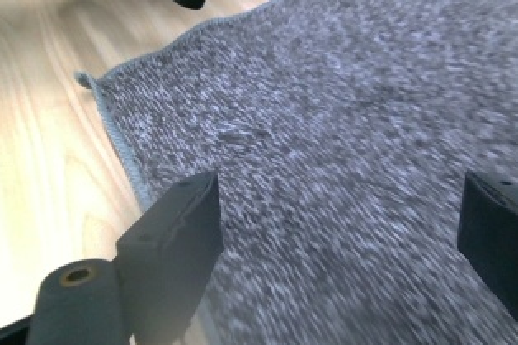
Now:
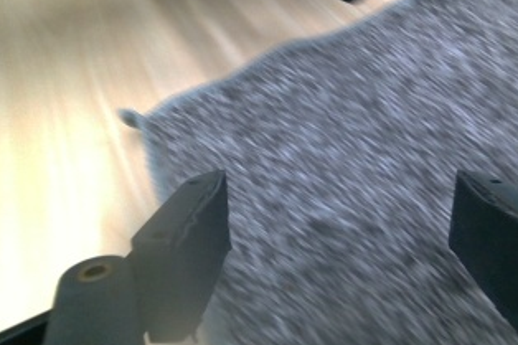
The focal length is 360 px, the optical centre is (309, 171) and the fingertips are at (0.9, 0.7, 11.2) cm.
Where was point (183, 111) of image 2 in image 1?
[126, 74]
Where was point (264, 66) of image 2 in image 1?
[190, 38]
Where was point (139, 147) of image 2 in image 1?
[93, 102]
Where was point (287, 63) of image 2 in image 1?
[207, 34]
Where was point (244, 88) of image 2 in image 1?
[175, 55]
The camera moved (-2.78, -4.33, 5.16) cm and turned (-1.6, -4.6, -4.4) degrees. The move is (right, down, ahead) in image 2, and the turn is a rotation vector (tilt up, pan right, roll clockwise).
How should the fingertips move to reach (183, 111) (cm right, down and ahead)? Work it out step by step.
In image 1: (126, 74)
Lens distortion: small
Corrected for the turn = (126, 74) rotated by (1.6, 4.6, 4.4) degrees = (168, 54)
Disparity in y = 54 - 111 = -57 px
Pixels from centre = 54 - 171 = -117 px
Depth = (focal length · move down - pixels from centre · move ahead) / disparity = (360 · (-4.33) - (-117) · 5.16) / (-57) = (-1558.8 - (-603.72)) / (-57) = -955.08 / (-57) = 16.8 cm
Right of the camera = (x - centre x) · depth / focal length = (183 - 309) · 16.8 / 360 = -5.9 cm
Down from the camera = (y - centre y) · depth / focal length = (111 - 171) · 16.8 / 360 = -2.8 cm
From the fingertips = (right, down, depth) - fingertips = (-5.9, -2.8, 16.8) - (0.9, 0.7, 11.2) = (-6.8, -3.5, 5.6) cm
Is that point where the fingertips would close? no
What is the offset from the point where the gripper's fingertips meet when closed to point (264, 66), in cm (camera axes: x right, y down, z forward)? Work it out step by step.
In image 1: (190, 38)
Lens distortion: small
Corrected for the turn = (190, 38) rotated by (1.6, 4.6, 4.4) degrees = (231, 22)
Disparity in y = 22 - 66 = -44 px
Pixels from centre = 22 - 171 = -149 px
Depth = (focal length · move down - pixels from centre · move ahead) / disparity = (360 · (-4.33) - (-149) · 5.16) / (-44) = (-1558.8 - (-768.84)) / (-44) = -789.96 / (-44) = 18.0 cm
Right of the camera = (x - centre x) · depth / focal length = (264 - 309) · 18.0 / 360 = -2.2 cm
Down from the camera = (y - centre y) · depth / focal length = (66 - 171) · 18.0 / 360 = -5.2 cm
From the fingertips = (right, down, depth) - fingertips = (-2.2, -5.2, 18.0) - (0.9, 0.7, 11.2) = (-3.1, -5.9, 6.8) cm
Is that point where the fingertips would close? no
